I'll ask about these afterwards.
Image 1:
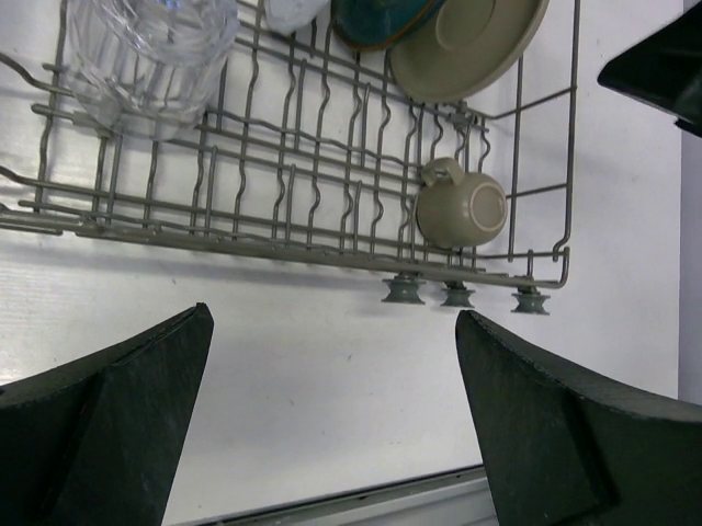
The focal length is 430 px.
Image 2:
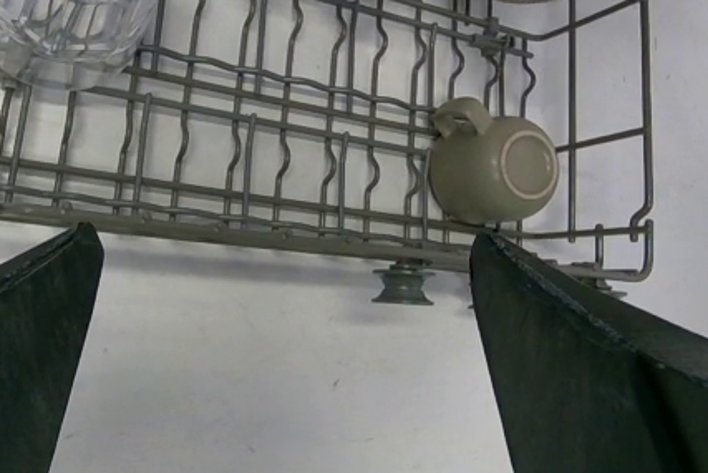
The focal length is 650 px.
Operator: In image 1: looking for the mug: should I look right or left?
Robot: right
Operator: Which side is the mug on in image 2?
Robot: right
